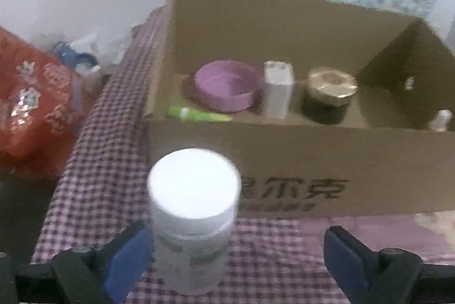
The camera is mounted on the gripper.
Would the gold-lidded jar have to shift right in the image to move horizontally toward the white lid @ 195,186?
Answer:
no
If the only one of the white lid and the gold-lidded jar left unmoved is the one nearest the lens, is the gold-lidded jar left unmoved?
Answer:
no
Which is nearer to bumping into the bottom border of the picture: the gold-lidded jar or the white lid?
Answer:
the white lid
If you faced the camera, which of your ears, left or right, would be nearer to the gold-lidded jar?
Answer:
left
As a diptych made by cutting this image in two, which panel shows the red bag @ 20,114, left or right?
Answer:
left
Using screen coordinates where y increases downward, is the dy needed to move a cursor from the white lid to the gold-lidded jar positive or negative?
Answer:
negative
